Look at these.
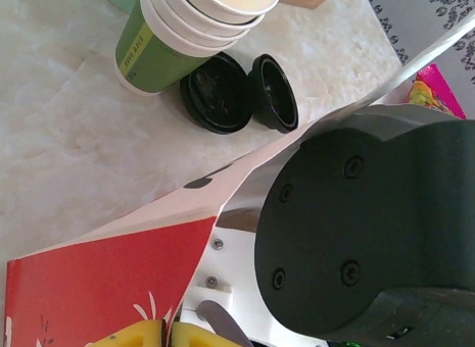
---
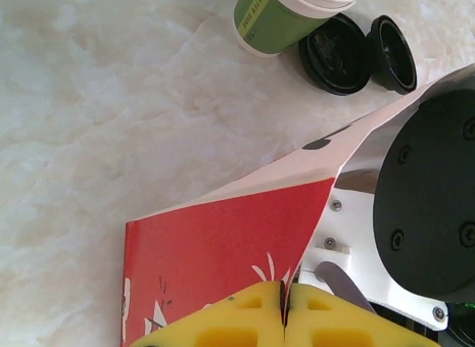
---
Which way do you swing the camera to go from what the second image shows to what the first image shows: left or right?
right
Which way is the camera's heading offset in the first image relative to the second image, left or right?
right
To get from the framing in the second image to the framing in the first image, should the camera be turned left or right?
right
